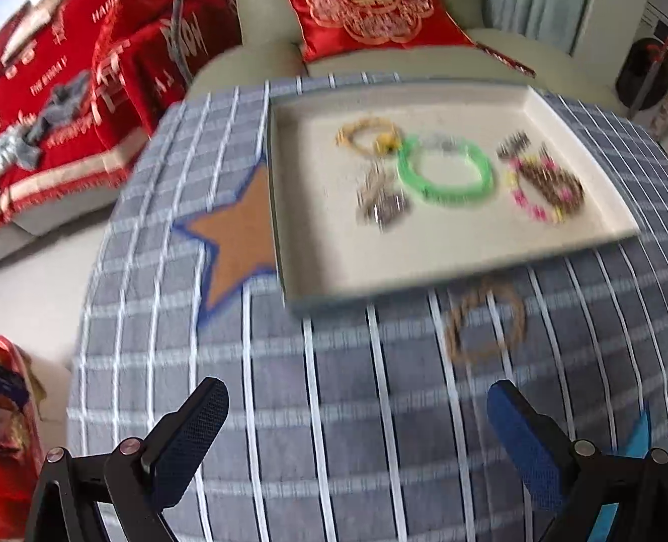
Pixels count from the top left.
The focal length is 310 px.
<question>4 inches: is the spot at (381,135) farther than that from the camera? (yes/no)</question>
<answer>Yes</answer>
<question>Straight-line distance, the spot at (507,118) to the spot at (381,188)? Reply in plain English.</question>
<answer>About 7.4 inches, straight-line.</answer>
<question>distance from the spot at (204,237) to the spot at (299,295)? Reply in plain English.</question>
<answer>About 3.9 inches apart.</answer>
